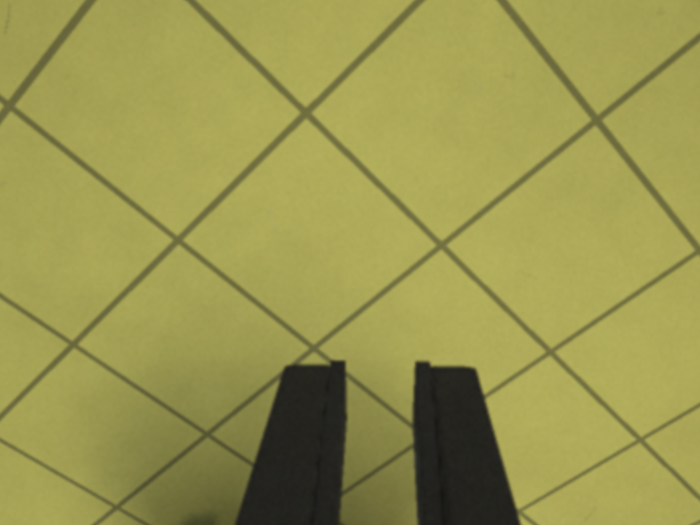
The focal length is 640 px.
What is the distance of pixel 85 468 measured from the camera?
0.532 feet

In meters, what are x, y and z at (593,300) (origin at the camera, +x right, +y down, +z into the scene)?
(0.051, 0.008, 0.133)

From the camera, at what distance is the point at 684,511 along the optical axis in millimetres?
164

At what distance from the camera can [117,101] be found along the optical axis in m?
0.116

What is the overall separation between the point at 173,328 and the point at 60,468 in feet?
0.179

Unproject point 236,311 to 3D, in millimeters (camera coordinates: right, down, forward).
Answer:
(-24, 10, 138)

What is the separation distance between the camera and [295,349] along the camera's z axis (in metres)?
0.142

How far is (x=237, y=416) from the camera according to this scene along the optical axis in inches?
5.99

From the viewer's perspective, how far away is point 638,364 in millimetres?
141

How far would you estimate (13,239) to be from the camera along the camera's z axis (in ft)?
0.429

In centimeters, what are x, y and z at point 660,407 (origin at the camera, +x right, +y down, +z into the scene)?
(7.3, 3.4, 14.7)

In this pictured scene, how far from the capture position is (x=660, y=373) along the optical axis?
0.142 meters

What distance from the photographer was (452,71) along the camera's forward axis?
11.1 centimetres
